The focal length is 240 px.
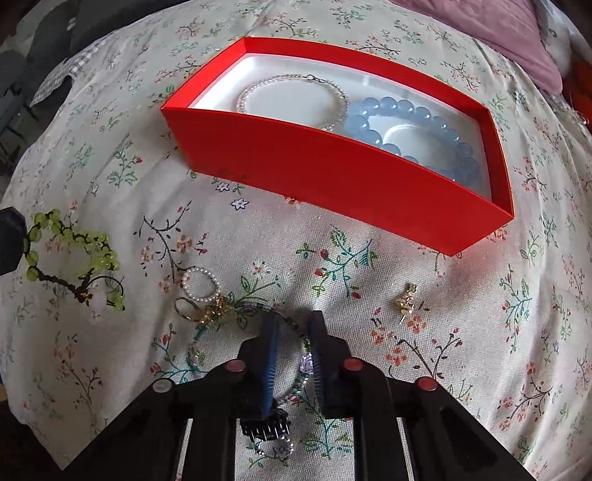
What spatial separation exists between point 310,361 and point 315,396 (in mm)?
17

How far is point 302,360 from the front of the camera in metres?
0.095

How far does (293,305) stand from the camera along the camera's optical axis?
0.103 m

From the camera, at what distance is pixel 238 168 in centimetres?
11.3

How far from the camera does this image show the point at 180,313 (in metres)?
0.100

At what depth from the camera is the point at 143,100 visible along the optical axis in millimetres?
155

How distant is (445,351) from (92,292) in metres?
0.190

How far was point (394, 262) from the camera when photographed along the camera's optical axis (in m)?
0.110

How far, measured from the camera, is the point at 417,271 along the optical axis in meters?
0.108

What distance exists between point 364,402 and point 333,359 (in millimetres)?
24

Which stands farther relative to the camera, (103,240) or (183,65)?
(183,65)

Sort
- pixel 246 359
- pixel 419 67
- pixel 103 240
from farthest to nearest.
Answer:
pixel 419 67
pixel 103 240
pixel 246 359

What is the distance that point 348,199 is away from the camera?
0.104 metres

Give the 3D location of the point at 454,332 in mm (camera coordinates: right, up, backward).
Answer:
(79, -44, -95)

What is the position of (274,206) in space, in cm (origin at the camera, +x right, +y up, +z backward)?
(-1.1, 1.7, -12.1)

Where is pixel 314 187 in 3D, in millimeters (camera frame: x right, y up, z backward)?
(8, 24, -106)

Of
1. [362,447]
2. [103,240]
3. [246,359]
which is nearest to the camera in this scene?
[362,447]

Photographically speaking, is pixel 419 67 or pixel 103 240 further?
pixel 419 67

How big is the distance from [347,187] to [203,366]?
0.100 m

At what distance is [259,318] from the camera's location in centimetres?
10.1

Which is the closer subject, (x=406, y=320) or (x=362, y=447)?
(x=362, y=447)

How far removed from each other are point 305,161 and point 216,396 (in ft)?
0.291

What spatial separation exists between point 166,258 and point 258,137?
7.3 centimetres
